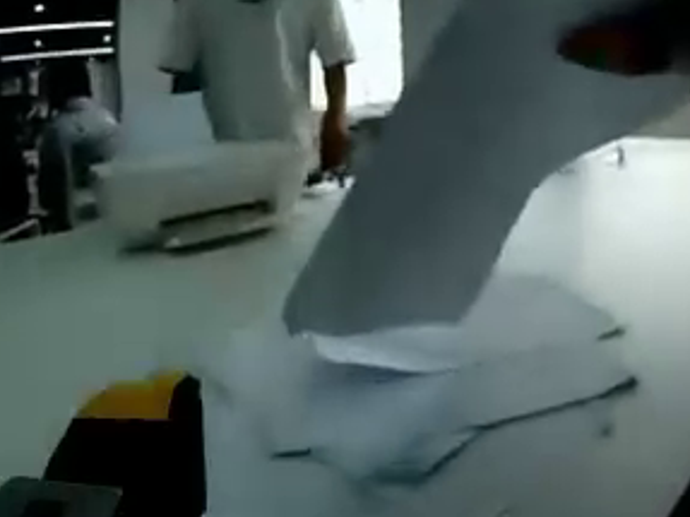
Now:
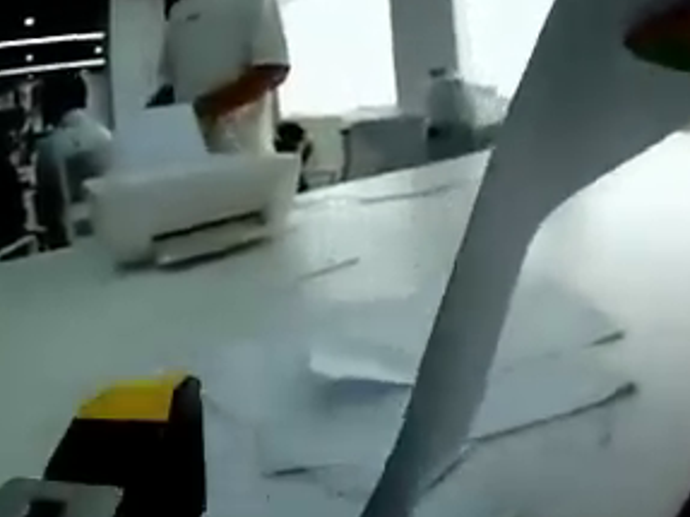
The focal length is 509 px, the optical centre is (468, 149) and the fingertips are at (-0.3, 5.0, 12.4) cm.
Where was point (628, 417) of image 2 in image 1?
[629, 409]
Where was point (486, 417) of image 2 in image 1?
[489, 405]
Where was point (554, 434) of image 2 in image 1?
[556, 423]
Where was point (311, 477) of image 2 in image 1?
[315, 458]
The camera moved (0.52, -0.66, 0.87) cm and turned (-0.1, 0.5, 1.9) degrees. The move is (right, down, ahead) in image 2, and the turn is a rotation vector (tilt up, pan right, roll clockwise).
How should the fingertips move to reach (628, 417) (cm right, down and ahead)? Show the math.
Match in image 1: (629, 409)
Lens distortion: too large to triangulate
Depth by eye ≈ 31.2 cm
Right of the camera ≈ 11.4 cm
Down from the camera ≈ 19.0 cm
Offset = (right, down, depth) − fingertips = (11.4, 19.0, 31.2) − (-0.3, 5.0, 12.4) = (11.7, 14.0, 18.8) cm
Would the fingertips close on that exact spot? no
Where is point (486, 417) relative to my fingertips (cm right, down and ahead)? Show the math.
Match in image 1: (489, 405)
Lens distortion: too large to triangulate
Depth by eye ≈ 33.3 cm
Right of the camera ≈ 1.3 cm
Down from the camera ≈ 19.5 cm
Offset = (right, down, depth) − fingertips = (1.3, 19.5, 33.3) − (-0.3, 5.0, 12.4) = (1.6, 14.5, 20.9) cm
Would the fingertips close on that exact spot? no
